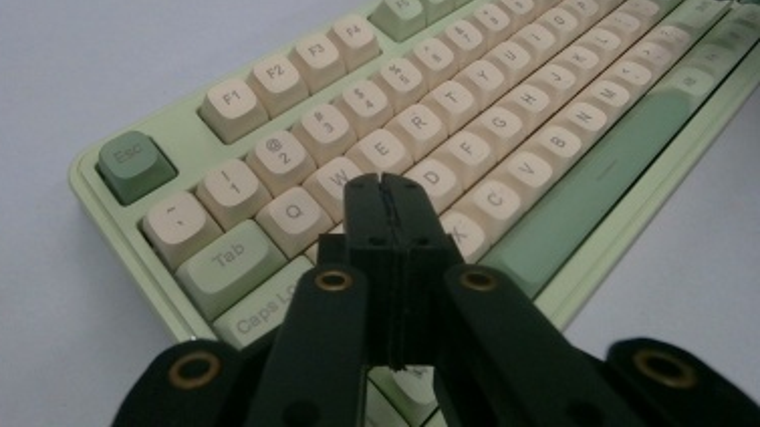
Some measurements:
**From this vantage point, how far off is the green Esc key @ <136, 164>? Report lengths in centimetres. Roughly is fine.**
13 cm.

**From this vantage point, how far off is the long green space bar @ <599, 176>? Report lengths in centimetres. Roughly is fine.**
15 cm.

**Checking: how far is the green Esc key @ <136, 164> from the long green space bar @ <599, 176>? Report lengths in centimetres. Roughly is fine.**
15 cm.

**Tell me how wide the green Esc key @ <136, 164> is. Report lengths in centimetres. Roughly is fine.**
2 cm.

